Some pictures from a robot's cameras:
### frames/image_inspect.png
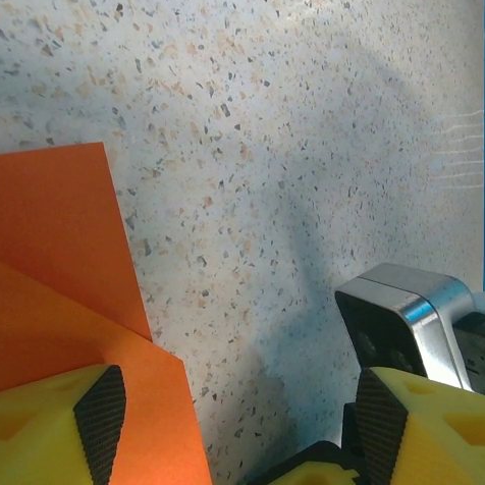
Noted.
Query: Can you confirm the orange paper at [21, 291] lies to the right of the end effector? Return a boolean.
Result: False
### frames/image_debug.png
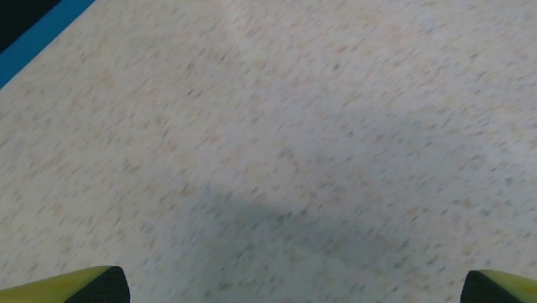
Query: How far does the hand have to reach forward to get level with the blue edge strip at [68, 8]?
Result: Approx. 26.6 centimeters
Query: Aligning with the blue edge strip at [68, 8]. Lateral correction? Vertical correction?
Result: Left 20.3 centimeters / up 5.0 centimeters
